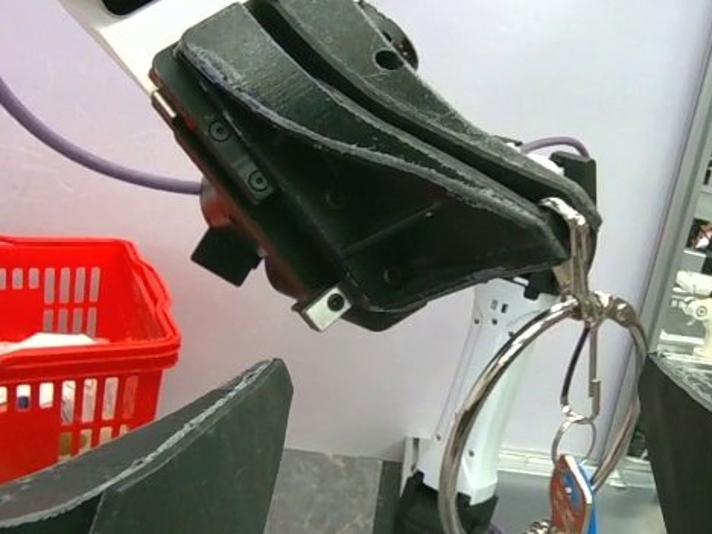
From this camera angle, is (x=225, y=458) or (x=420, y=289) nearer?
(x=225, y=458)

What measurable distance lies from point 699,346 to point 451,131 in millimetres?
1363

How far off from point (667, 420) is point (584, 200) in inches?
2.35

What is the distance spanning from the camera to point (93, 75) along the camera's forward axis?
0.837 m

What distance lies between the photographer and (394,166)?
0.173m

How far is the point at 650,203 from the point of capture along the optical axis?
0.794 metres

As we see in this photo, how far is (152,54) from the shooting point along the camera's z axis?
0.217 m

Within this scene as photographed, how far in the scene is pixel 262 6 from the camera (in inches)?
8.03

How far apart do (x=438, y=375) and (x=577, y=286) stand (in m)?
0.748

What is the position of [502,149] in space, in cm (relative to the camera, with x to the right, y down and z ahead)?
(3.9, -3.1, 16.9)

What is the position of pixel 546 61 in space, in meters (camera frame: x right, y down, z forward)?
(0.228, -0.246, 0.765)

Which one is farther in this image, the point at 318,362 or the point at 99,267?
the point at 318,362

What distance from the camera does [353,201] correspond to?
0.209 metres

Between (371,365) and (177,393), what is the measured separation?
0.872 ft

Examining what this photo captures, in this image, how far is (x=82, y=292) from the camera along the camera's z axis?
0.846m

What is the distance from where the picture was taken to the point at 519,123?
789 mm

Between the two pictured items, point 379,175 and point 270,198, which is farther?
point 270,198

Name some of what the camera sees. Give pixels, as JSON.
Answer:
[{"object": "keyring", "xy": [457, 458]}]
